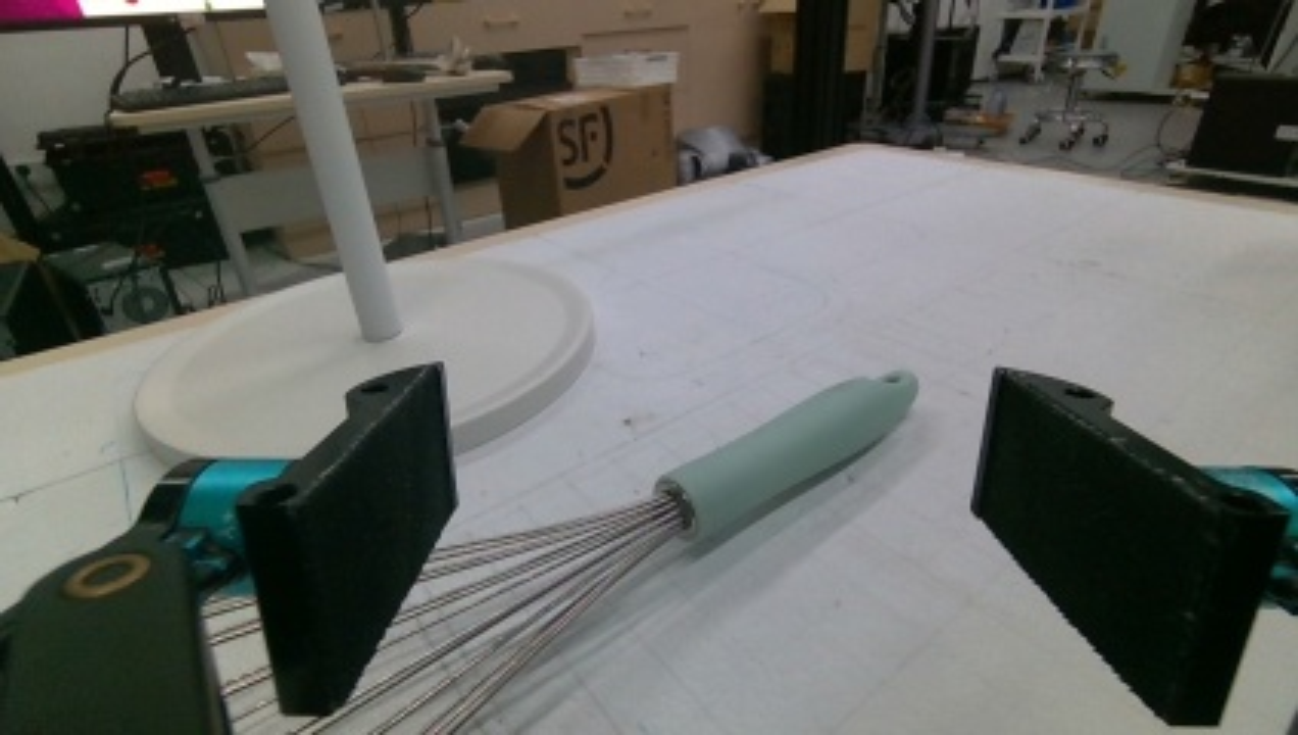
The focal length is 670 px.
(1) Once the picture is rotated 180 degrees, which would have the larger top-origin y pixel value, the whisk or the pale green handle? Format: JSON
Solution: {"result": "the pale green handle"}
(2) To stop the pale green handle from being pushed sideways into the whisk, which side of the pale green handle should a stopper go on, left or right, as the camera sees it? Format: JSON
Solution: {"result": "left"}
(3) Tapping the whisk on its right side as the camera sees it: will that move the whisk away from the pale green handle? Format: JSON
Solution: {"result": "yes"}
